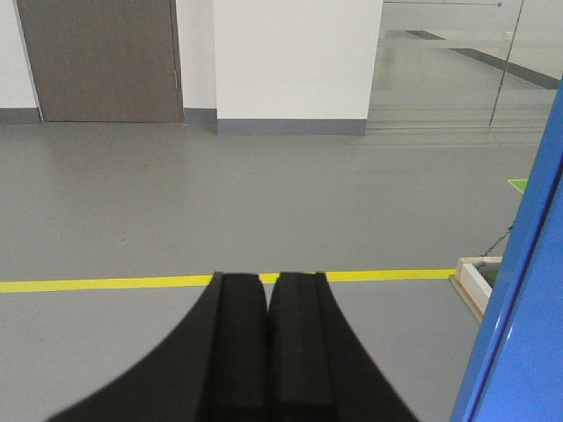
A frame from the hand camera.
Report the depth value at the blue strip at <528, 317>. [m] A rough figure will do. 0.6
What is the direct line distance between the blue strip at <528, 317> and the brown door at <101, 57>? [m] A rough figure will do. 2.7
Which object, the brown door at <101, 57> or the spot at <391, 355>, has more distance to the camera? brown door at <101, 57>
